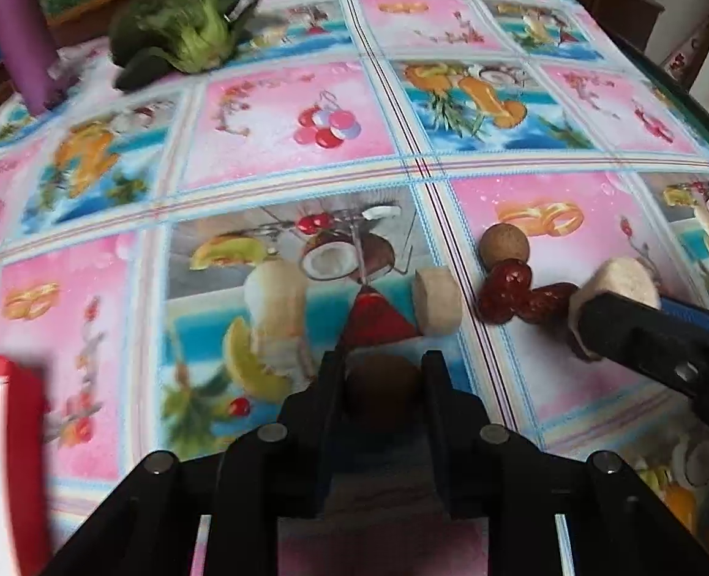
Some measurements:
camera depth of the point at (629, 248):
16.0 centimetres
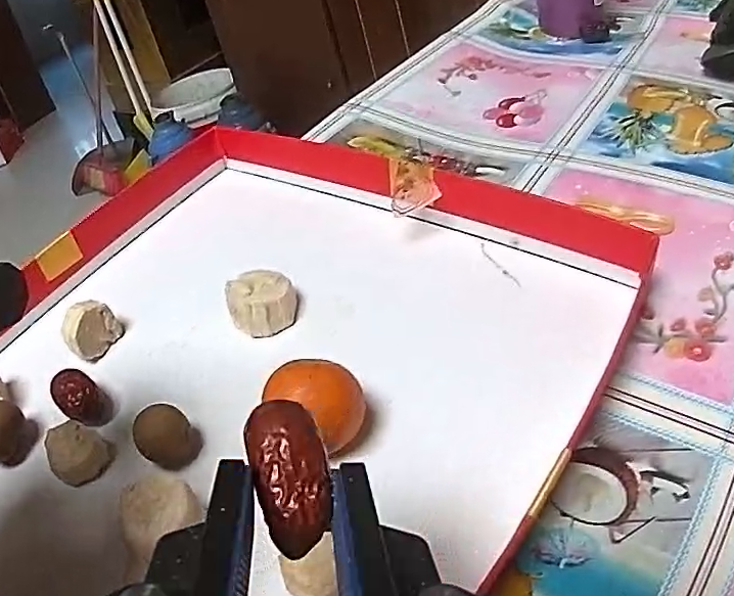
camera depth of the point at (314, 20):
139.3 centimetres
